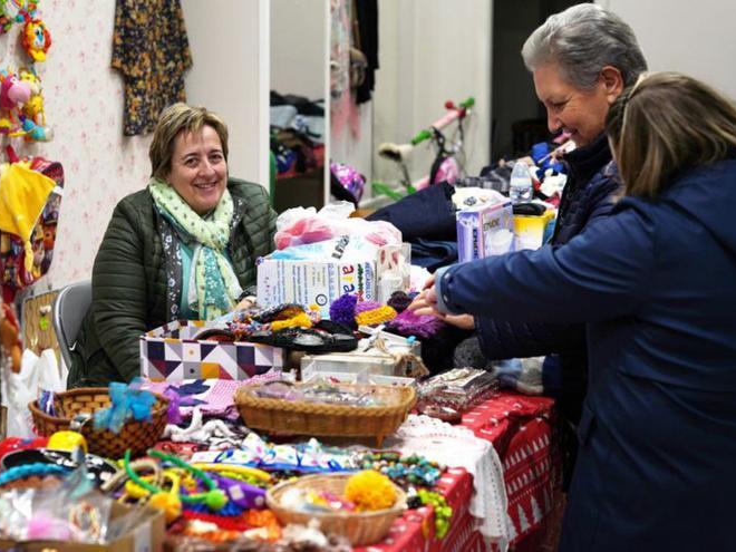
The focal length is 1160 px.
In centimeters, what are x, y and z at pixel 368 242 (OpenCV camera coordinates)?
(0, -9, 324)

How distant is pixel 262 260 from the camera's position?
3.12 metres

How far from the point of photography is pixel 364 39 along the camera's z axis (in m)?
8.07

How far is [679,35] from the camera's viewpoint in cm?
782

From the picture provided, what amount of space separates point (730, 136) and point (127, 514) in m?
1.21

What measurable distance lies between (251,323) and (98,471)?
913 millimetres

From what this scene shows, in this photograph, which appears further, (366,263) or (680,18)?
(680,18)

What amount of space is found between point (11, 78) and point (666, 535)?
3.39 metres

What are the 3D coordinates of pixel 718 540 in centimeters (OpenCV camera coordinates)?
(64, 48, 212)

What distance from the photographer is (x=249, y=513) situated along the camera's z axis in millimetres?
1914

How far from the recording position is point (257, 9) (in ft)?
19.5

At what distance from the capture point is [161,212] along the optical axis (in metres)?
3.48

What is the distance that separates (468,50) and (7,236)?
194 inches

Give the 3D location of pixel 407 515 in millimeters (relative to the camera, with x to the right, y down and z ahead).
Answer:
(67, 406, 1971)

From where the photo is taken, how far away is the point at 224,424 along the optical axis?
2.33 meters

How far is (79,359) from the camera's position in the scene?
3.47m

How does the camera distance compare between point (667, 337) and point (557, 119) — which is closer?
point (667, 337)

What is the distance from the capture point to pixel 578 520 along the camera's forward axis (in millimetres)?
2259

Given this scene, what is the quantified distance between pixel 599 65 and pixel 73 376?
5.85 ft

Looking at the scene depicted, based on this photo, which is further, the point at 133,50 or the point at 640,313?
the point at 133,50

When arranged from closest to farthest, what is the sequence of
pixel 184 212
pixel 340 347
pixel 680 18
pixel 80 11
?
1. pixel 340 347
2. pixel 184 212
3. pixel 80 11
4. pixel 680 18

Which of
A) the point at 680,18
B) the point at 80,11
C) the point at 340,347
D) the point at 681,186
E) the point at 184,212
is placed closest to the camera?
the point at 681,186

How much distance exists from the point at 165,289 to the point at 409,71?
5806 millimetres
